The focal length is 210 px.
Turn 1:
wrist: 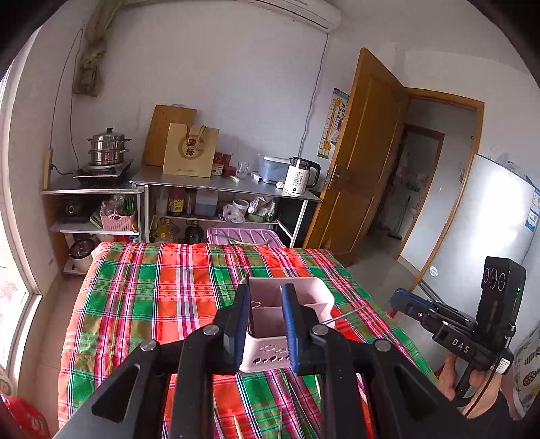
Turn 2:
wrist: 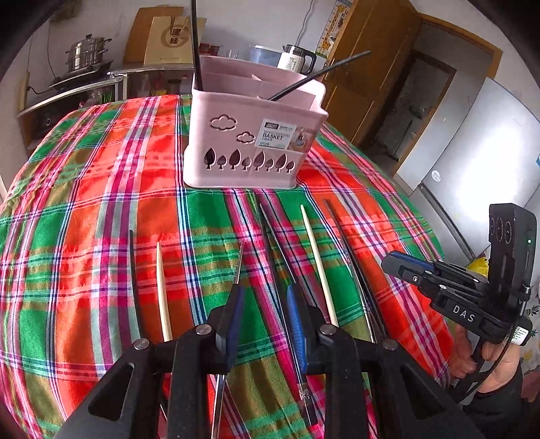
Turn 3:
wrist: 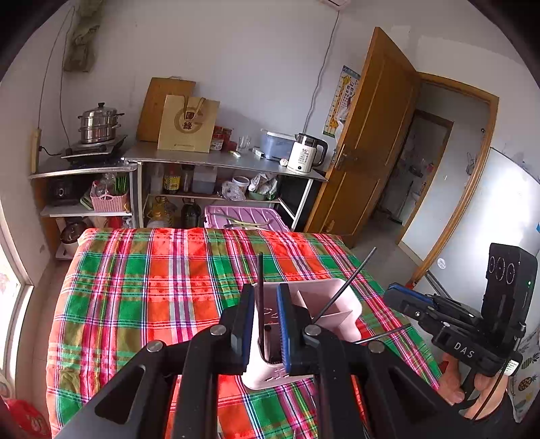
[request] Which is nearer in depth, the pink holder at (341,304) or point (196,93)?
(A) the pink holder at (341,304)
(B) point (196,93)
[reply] (A)
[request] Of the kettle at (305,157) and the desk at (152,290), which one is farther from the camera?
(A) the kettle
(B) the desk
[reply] (A)
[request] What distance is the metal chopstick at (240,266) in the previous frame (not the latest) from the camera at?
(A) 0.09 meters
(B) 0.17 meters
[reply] (B)
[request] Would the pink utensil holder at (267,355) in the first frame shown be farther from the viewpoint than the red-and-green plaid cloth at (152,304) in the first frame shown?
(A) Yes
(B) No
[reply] (B)
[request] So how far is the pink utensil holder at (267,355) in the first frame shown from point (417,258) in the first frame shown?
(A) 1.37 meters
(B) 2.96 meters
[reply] (B)
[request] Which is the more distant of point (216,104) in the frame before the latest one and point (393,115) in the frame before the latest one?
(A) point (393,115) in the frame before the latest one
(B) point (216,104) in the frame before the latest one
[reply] (A)
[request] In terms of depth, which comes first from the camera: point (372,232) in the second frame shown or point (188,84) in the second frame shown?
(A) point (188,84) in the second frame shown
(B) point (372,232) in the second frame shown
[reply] (B)
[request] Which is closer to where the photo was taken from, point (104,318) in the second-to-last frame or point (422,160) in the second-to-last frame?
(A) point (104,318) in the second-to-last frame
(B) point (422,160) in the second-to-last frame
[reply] (A)
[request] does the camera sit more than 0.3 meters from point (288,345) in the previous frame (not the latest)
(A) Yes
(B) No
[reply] (B)
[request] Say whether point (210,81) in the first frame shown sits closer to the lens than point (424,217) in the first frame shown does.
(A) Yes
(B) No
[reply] (A)
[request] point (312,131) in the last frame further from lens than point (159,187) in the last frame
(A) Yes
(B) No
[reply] (A)
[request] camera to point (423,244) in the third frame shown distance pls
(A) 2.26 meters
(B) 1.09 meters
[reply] (A)
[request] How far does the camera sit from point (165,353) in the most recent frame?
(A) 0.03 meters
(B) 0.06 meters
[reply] (B)
